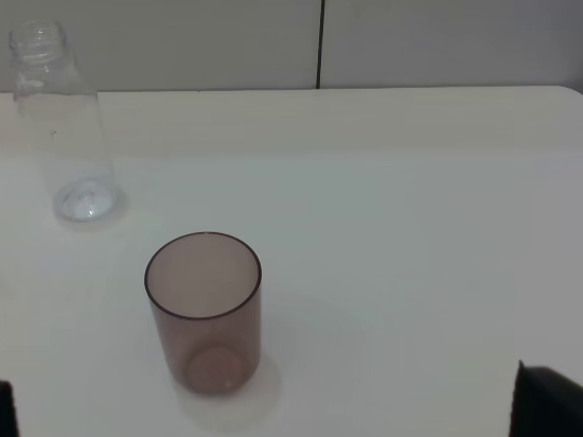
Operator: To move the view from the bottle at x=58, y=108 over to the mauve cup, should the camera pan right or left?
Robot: right
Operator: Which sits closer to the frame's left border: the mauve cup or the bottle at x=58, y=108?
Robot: the bottle
